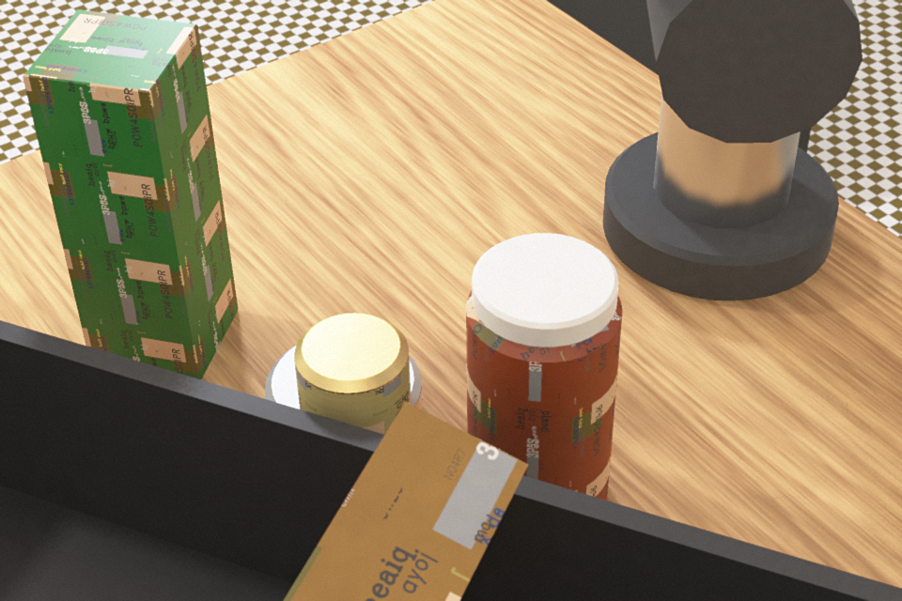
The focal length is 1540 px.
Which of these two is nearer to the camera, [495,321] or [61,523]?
[495,321]

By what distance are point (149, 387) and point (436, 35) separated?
52.3cm

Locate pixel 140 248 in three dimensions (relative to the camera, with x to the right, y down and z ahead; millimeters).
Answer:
(-166, -28, 820)

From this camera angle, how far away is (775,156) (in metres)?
0.896

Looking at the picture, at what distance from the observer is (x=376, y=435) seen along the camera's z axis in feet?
2.241

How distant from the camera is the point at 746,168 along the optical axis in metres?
0.894

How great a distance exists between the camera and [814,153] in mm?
2446

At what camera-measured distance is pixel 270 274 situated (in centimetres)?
95.2

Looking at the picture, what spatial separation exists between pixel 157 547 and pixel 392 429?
0.252 meters

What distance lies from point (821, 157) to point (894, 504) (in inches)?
67.09

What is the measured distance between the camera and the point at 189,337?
856 millimetres

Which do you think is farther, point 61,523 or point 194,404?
point 61,523

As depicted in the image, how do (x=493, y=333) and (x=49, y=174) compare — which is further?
(x=49, y=174)

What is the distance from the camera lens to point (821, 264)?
943 millimetres

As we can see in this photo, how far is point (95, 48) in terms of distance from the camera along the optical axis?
778 millimetres

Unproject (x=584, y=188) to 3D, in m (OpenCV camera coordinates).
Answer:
(0.088, -0.074, 1.013)

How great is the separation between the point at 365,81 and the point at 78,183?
0.353 meters

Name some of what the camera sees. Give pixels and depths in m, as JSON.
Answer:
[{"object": "box", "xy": [136, 187], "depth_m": 0.791}]
